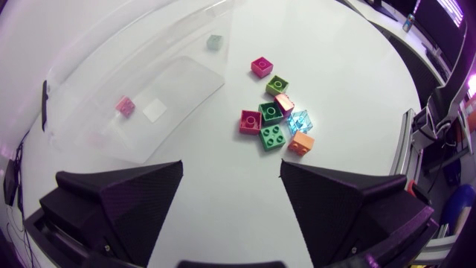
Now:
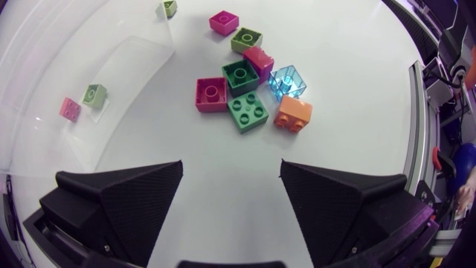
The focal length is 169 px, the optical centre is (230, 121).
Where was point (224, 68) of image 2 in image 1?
[261, 105]
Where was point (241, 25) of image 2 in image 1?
[274, 72]
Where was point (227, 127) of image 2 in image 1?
[257, 146]
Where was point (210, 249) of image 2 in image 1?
[232, 228]
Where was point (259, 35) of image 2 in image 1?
[287, 83]
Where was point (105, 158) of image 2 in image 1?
[157, 155]
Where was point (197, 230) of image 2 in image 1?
[226, 213]
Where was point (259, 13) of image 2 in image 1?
[288, 61]
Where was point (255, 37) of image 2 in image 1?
[283, 85]
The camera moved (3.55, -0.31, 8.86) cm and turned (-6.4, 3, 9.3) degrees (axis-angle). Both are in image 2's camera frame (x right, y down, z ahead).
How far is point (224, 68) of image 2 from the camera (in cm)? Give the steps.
In image 1: (261, 105)
Lens distortion: small
With the camera's turn undone = (261, 105) rotated by (6.4, -3, -9.3) degrees = (248, 82)
Shift in x = 248 - 224 = 24 px
Pixels from centre = 248 - 230 = 18 px
Depth = (focal length * move right - pixels from centre * move ahead) / shift = (169 * 3.55 - 18 * 8.86) / 24 = (599.95 - 159.48) / 24 = 440.47 / 24 = 18.4 cm
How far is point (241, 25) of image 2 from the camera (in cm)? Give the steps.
In image 1: (274, 72)
Lens distortion: too large to triangulate
Depth by eye ~ 23.6 cm
